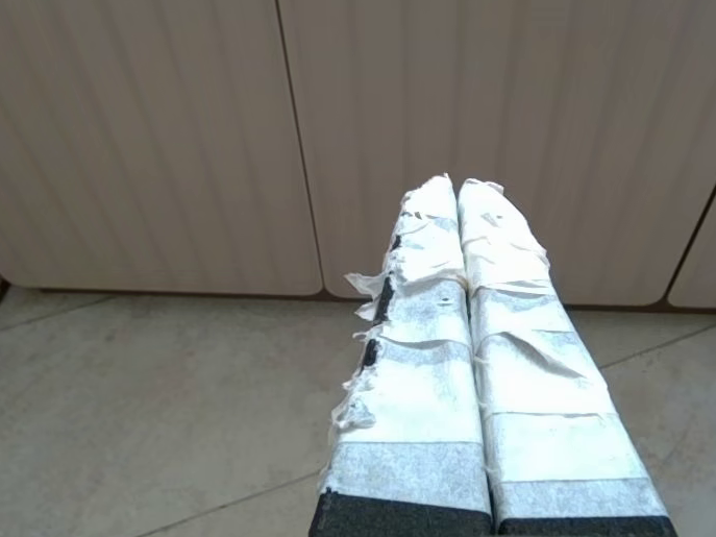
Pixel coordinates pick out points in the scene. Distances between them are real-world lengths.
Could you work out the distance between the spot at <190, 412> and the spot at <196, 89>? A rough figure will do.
40 cm

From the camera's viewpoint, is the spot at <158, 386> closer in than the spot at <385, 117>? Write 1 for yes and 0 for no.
0

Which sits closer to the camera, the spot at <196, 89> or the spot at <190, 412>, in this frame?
the spot at <196, 89>

